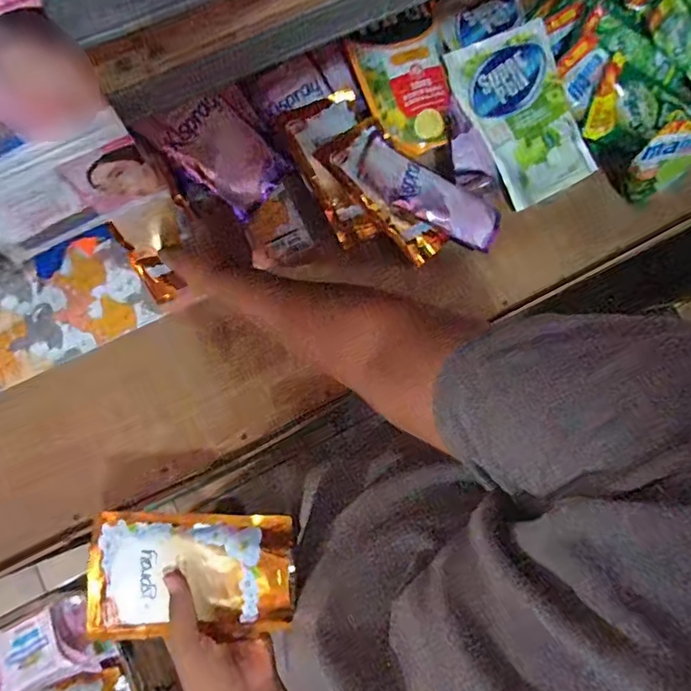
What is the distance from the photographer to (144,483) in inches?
25.09

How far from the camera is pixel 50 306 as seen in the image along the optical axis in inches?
26.37

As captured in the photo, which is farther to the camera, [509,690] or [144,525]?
[144,525]

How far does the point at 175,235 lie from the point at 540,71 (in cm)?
52.9

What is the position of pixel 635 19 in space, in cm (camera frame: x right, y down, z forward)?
(42.1, -47.4, 72.1)

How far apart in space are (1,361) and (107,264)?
186 mm

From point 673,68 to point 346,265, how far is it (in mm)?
546

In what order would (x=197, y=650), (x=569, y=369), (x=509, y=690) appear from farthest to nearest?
1. (x=197, y=650)
2. (x=569, y=369)
3. (x=509, y=690)

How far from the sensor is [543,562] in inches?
7.90

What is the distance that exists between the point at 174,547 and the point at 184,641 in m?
0.08

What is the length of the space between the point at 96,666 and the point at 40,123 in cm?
69.8

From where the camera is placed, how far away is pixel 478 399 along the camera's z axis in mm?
275

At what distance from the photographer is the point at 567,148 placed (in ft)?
2.11

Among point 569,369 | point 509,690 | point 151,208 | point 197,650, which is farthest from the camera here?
point 151,208

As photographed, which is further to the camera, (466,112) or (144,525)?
(466,112)

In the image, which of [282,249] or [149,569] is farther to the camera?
[282,249]

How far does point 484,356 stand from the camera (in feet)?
0.94

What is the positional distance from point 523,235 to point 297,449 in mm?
421

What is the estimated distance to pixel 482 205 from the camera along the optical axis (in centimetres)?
65.4

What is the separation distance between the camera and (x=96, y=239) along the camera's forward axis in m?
0.68

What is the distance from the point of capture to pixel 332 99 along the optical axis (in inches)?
26.82

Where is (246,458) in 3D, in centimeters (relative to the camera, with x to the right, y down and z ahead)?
(-12.9, 14.7, 65.3)

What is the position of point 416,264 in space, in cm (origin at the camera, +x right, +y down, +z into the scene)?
(9.2, -10.5, 64.4)
